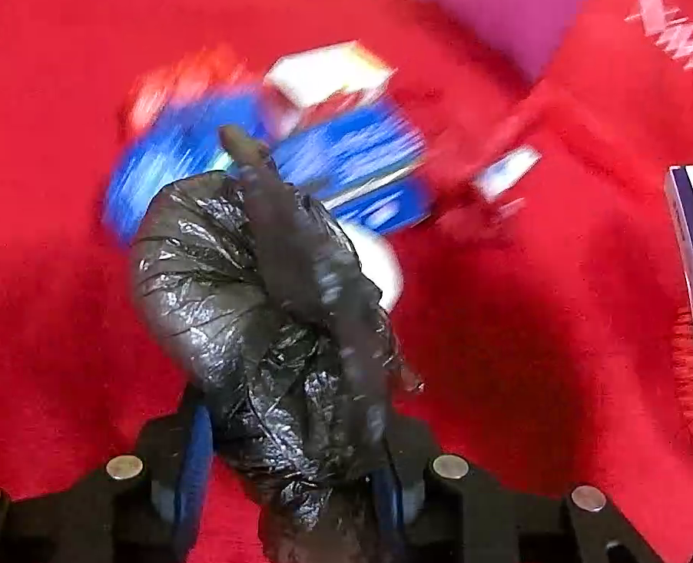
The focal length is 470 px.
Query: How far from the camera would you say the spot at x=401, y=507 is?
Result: 7.4 centimetres, roughly.
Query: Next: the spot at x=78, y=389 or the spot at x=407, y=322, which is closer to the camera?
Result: The spot at x=78, y=389 is nearer.
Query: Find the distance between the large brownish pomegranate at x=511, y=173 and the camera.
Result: I don't see a large brownish pomegranate.
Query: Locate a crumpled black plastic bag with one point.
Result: x=275, y=338
